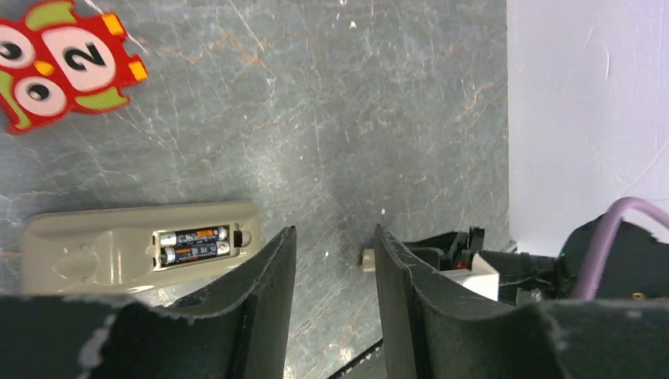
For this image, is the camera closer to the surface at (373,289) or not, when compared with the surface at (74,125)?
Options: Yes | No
No
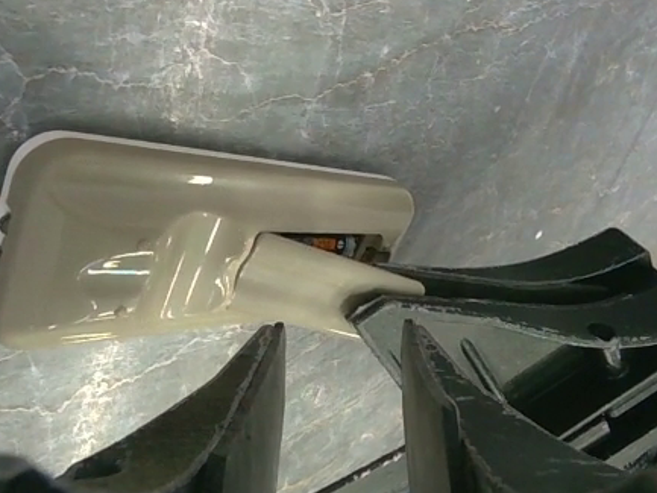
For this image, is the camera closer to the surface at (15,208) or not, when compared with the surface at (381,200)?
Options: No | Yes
Yes
